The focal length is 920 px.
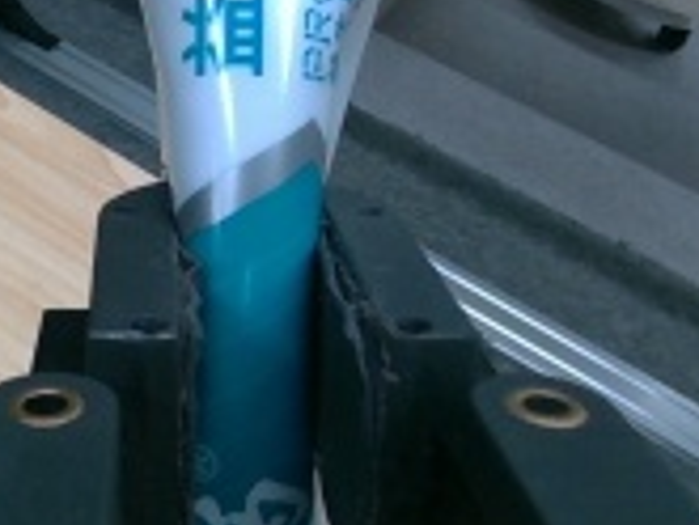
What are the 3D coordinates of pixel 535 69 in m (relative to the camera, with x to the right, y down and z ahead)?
(0.308, -0.331, 1.647)

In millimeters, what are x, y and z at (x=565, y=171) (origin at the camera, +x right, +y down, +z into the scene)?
(320, -142, 1498)

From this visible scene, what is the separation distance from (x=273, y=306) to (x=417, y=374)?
0.064 feet

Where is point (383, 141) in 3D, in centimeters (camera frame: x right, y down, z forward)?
(4.6, -18.3, 142.4)

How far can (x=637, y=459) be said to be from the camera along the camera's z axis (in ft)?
0.232

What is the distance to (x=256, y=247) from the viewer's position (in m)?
0.091

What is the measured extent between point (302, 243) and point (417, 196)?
1285mm

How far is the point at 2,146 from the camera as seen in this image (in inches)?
16.82

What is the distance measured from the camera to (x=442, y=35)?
5.364 feet

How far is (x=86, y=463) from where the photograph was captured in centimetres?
6.3

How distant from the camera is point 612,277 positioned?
54.42 inches

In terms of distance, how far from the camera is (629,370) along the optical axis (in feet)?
4.141

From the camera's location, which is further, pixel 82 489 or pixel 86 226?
pixel 86 226

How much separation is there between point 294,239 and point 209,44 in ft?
0.069

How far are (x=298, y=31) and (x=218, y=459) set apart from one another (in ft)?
0.141

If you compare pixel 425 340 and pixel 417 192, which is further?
pixel 417 192

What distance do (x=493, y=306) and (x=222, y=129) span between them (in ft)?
3.921

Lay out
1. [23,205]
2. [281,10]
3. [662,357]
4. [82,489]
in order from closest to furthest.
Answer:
1. [82,489]
2. [281,10]
3. [23,205]
4. [662,357]

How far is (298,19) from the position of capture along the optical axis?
9.1 cm

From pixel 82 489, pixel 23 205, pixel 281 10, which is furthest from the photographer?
pixel 23 205

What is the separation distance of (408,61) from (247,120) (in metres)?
1.513

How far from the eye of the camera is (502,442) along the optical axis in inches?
2.78

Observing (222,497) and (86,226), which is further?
(86,226)
